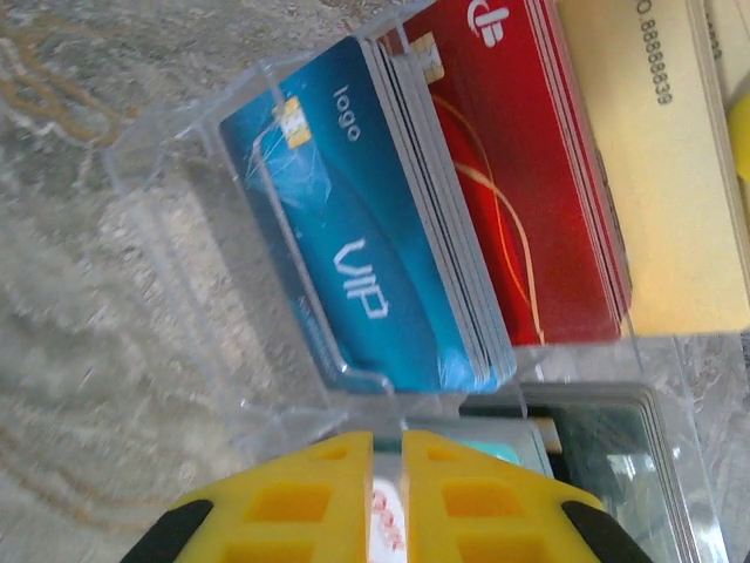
Operator: From the camera's view, the space between the shiny red card at pixel <509, 108> and the tan credit card at pixel <641, 52> lies on which side of the tan credit card at pixel <641, 52>, right or left?
Robot: left
Operator: From the camera's spot, on which side of the shiny red card at pixel <509, 108> should I tell someone to look for the tan credit card at pixel <641, 52>, left or right?
Robot: right
